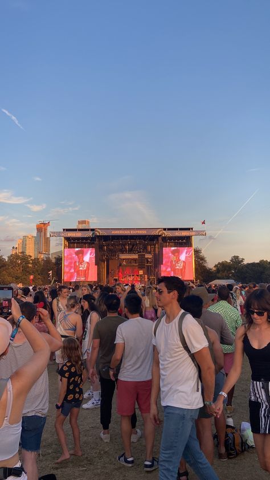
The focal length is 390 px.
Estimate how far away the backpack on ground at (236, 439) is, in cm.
414.8
